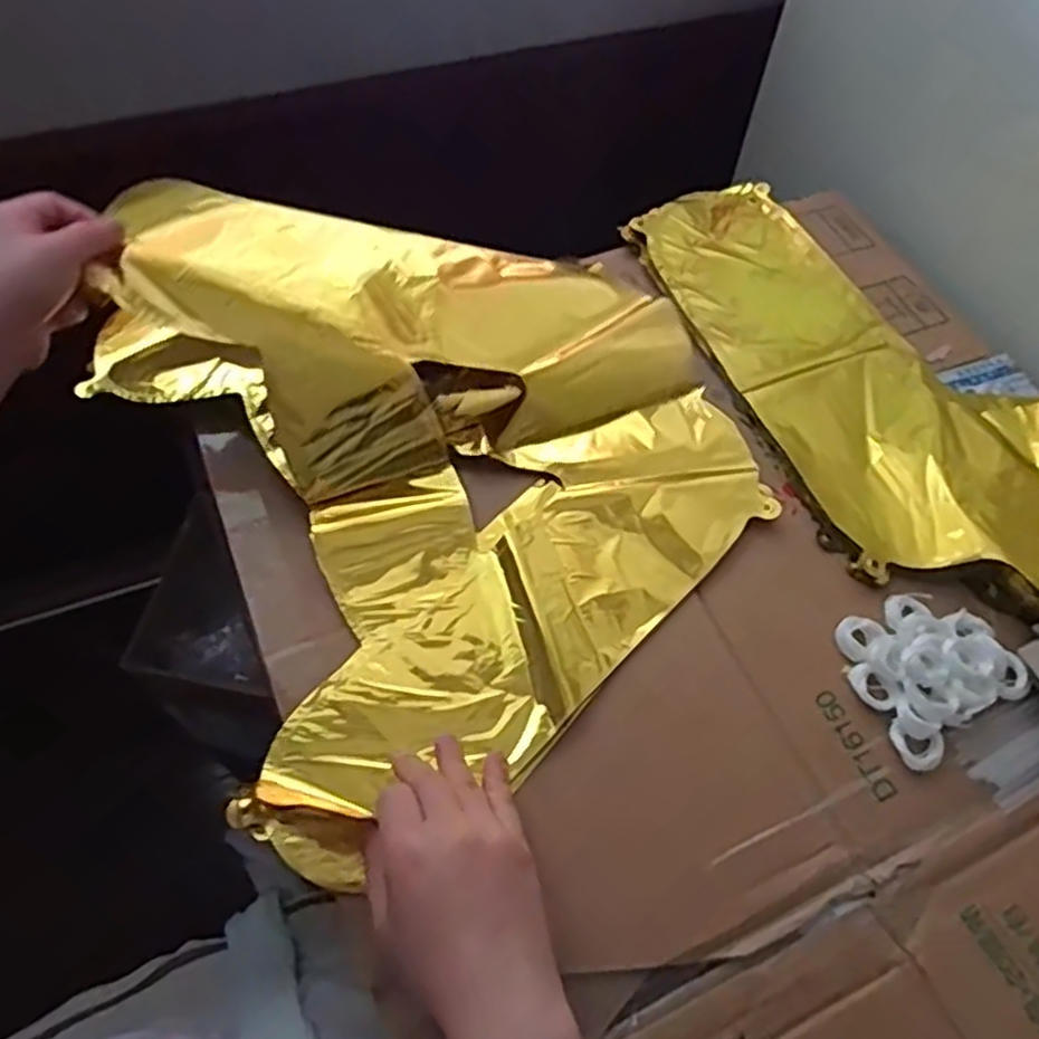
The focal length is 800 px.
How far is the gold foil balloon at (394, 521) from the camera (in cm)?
49.4
